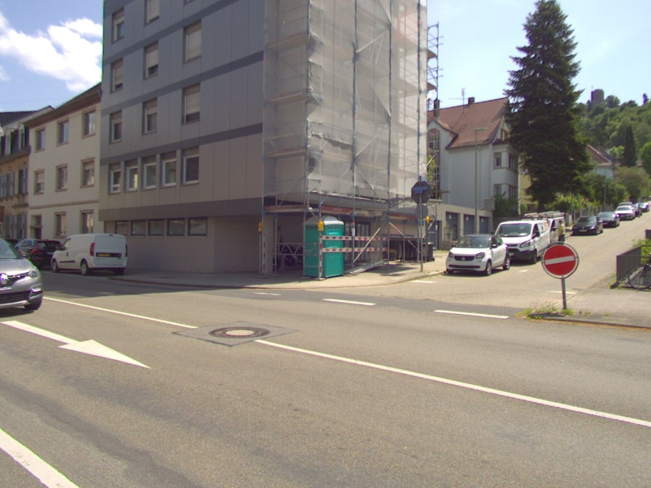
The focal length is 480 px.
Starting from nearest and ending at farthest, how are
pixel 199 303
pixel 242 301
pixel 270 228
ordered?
pixel 199 303, pixel 242 301, pixel 270 228

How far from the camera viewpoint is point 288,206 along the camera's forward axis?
19.2m

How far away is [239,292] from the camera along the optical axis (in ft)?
45.3

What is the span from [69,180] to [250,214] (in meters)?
18.0

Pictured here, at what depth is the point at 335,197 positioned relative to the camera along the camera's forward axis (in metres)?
19.3

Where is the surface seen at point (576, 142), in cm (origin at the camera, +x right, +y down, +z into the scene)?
(2332, -916, 4536)

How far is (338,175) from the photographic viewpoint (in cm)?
1981

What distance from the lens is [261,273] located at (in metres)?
20.5

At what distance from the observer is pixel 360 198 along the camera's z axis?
19104 millimetres

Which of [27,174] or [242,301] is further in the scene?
[27,174]

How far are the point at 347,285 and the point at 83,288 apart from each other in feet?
27.7

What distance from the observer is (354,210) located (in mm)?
18916

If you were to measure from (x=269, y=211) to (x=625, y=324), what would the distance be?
12088 mm

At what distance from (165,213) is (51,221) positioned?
14646 mm

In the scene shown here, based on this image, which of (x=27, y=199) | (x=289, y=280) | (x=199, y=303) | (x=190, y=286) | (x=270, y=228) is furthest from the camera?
(x=27, y=199)

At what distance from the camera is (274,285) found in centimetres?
1583

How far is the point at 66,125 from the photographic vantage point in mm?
31250

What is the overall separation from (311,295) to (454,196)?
3794 cm

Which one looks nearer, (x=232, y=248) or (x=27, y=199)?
(x=232, y=248)

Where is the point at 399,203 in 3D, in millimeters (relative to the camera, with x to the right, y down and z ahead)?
(3513, -1884, 23198)

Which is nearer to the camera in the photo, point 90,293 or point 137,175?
point 90,293

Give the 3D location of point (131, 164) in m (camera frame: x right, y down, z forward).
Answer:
(-10.14, -4.05, 24.81)

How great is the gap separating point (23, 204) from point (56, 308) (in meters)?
30.7
